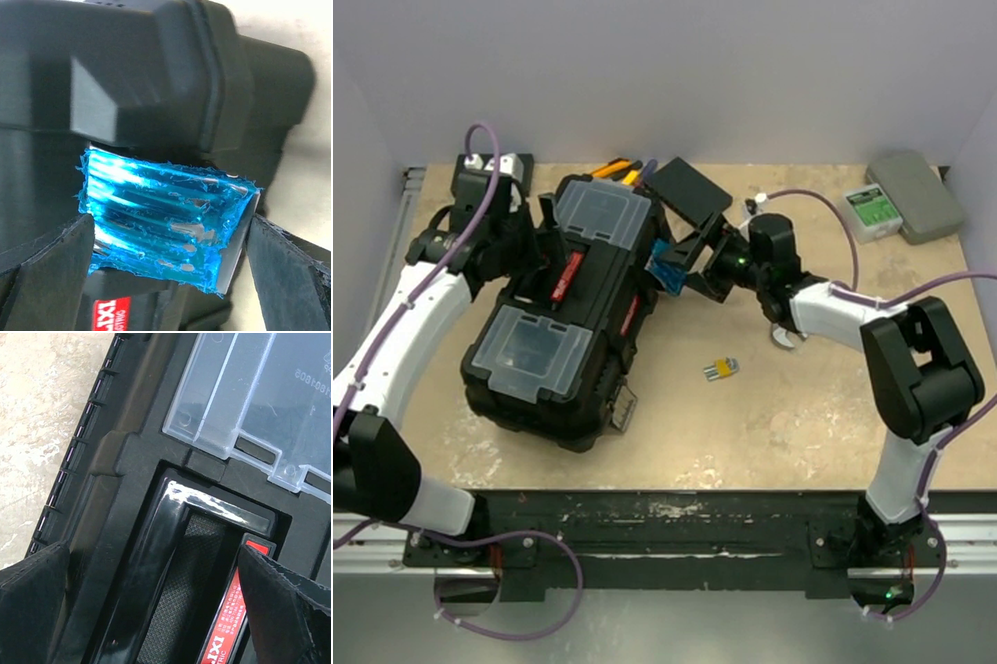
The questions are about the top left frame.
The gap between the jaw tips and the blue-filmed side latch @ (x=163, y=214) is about 15mm.
